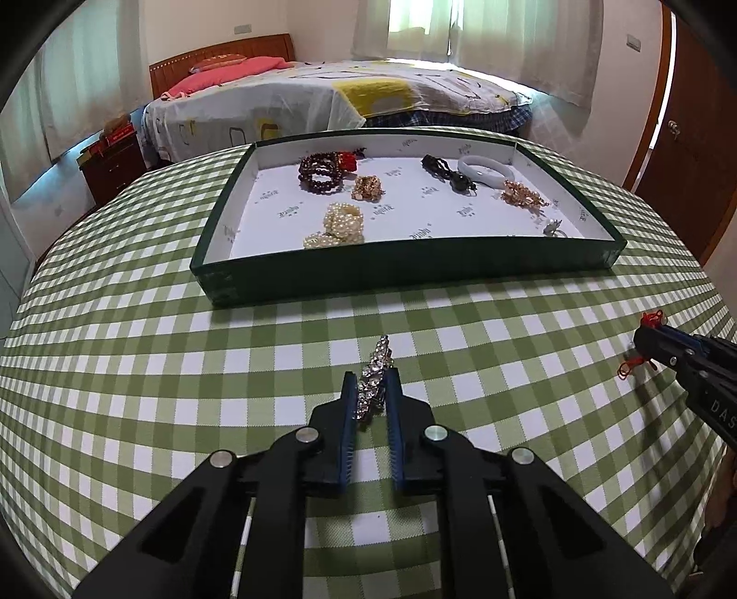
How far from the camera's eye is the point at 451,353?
14.1 cm

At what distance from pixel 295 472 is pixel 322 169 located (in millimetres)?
259

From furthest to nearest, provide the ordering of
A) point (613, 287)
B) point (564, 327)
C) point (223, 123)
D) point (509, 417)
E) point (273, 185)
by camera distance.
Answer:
point (223, 123), point (273, 185), point (613, 287), point (564, 327), point (509, 417)

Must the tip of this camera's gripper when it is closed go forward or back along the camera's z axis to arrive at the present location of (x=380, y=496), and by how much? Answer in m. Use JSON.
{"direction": "back", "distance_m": 0.033}

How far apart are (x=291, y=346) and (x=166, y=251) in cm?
15.9

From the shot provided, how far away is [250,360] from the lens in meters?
0.135

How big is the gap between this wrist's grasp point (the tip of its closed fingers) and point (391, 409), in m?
0.039

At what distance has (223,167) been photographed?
291 mm

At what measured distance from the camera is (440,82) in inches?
29.27

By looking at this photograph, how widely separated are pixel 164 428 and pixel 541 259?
0.249 meters

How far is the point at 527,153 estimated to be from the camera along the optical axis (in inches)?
10.86

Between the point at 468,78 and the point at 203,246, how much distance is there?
59.49 inches

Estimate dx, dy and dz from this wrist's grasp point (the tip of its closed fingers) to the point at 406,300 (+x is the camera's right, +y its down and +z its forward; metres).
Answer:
(0.020, -0.040, 0.032)

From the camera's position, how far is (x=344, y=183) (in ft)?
0.811

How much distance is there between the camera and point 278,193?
0.776 ft

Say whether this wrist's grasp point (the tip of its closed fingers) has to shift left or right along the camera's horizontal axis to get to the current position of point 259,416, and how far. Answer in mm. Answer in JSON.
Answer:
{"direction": "left", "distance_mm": 52}

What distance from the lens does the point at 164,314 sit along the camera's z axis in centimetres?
15.1

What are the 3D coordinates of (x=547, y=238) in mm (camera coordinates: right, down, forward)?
(111, -45, 150)

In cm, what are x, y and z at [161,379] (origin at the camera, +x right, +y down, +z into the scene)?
(-11.9, 4.0, 12.3)

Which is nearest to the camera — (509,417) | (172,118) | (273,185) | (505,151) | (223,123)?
(509,417)

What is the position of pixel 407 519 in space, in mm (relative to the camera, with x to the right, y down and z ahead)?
(14, 86, 92)

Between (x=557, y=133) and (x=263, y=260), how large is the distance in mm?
1814

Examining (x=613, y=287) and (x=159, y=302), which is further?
(x=613, y=287)

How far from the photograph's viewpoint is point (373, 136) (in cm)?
27.2

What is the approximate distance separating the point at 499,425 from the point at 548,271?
12.7cm

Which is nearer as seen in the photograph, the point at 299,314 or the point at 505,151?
the point at 299,314

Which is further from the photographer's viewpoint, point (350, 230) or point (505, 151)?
point (505, 151)
